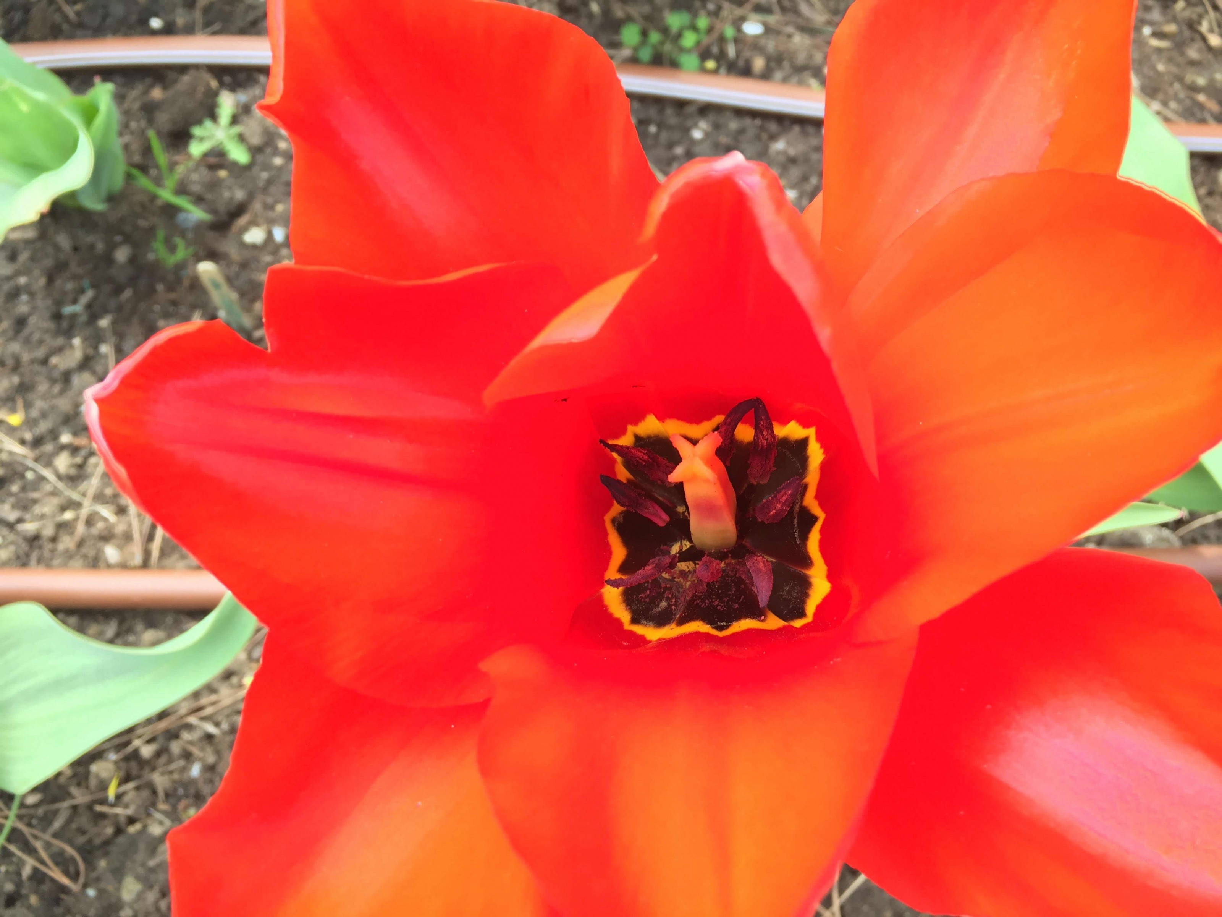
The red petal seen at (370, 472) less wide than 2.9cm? nope
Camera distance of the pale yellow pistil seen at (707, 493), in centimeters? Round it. ~18cm
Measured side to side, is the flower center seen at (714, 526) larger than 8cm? nope
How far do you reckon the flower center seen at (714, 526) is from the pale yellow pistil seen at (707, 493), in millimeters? ~10mm
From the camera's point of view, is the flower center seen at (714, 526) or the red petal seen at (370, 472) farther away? the flower center
